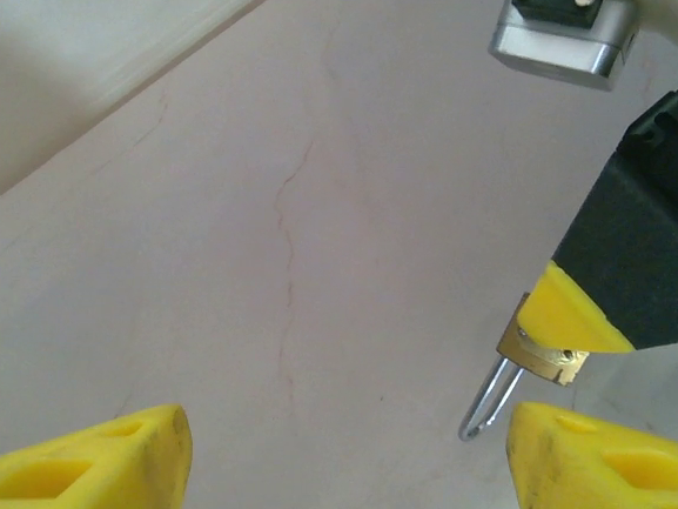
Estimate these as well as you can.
Need depth of the spot at pixel x=236, y=13 from the camera.
[A] 20.3in
[B] 12.2in
A
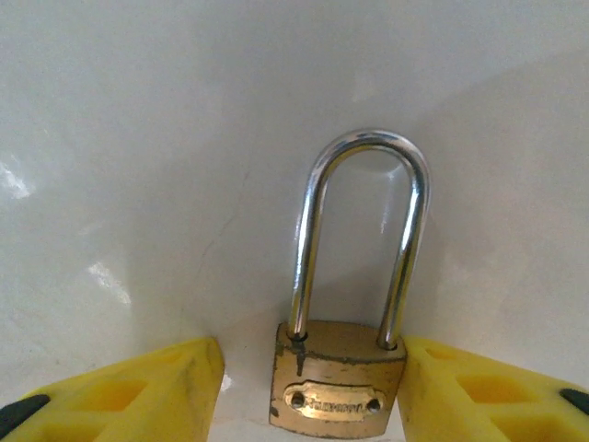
Need depth of the spot at pixel x=377, y=125 from the camera.
[A] 4.6in
[B] 2.7in
[C] 1.6in
B
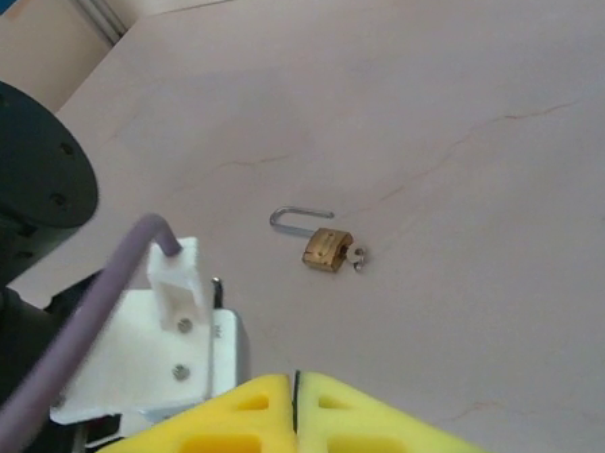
Need depth of the spot at pixel x=390, y=425 from the camera.
[A] 6.1in
[B] 2.9in
B
